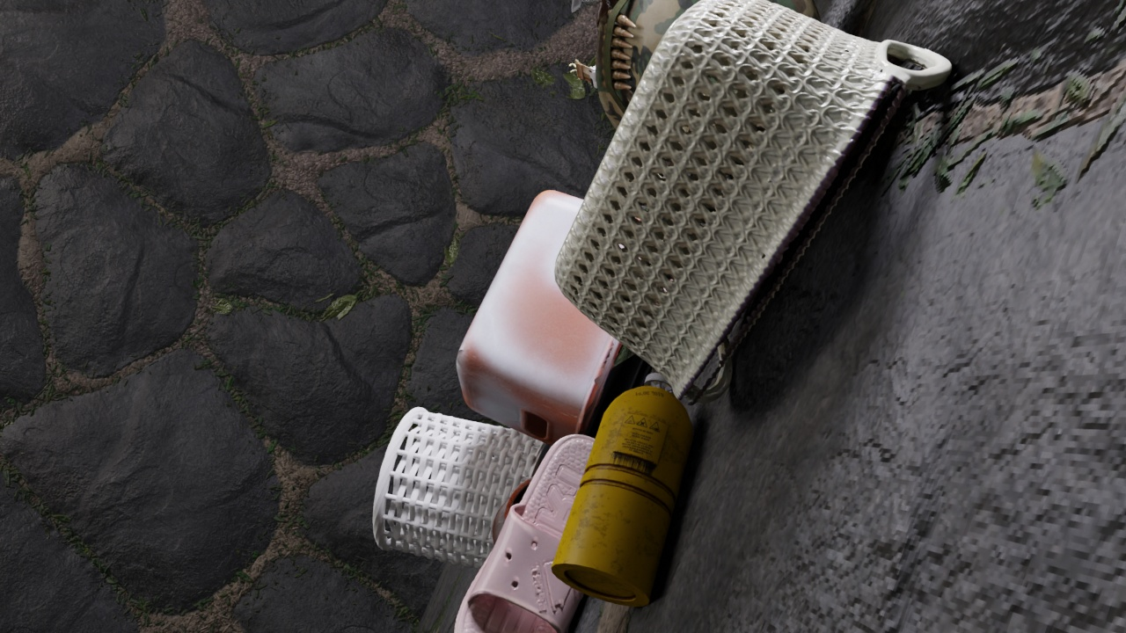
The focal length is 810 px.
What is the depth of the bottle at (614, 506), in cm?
58.1
